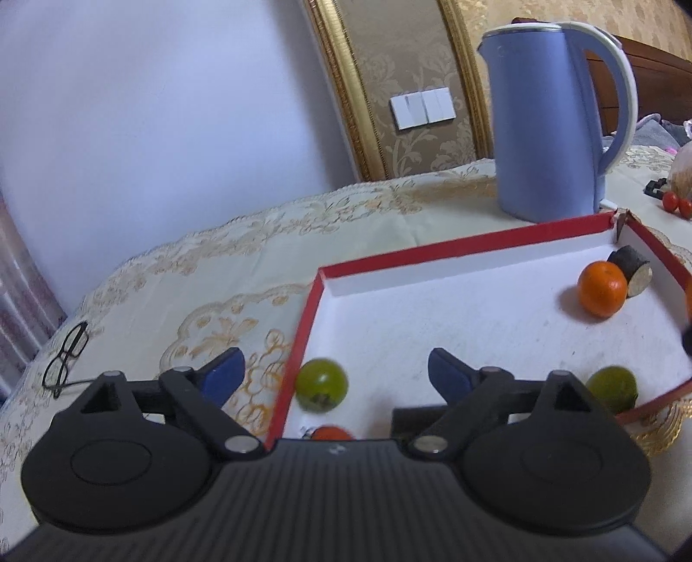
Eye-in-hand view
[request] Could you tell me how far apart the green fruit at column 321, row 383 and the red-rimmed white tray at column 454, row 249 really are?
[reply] About 16.6 centimeters.
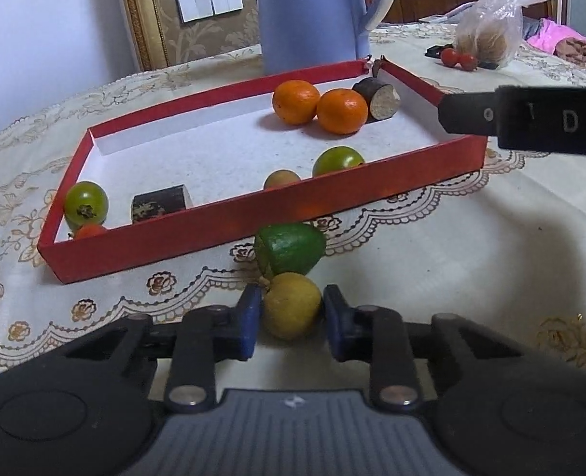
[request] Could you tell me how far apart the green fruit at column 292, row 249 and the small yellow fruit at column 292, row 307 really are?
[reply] About 4.3 centimeters.
